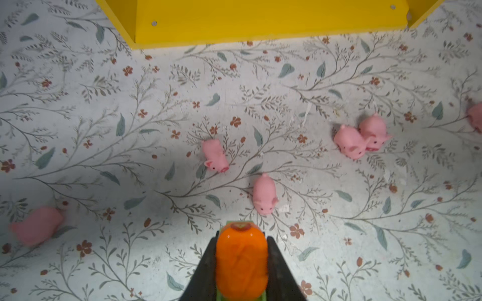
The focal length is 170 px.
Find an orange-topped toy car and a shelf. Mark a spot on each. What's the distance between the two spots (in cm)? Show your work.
Orange-topped toy car: pixel (241, 262), depth ≈ 7.8 cm
Shelf: pixel (260, 20), depth ≈ 29.6 cm
Difference across the image ≈ 26.3 cm
Depth difference = 29.6 − 7.8 = 21.8 cm
Straight-line distance = √(difference across the image² + depth difference²) = √(26.3² + 21.8²) = 34.2 cm
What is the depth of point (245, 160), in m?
0.249
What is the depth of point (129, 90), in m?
0.271
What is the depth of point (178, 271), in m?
0.215
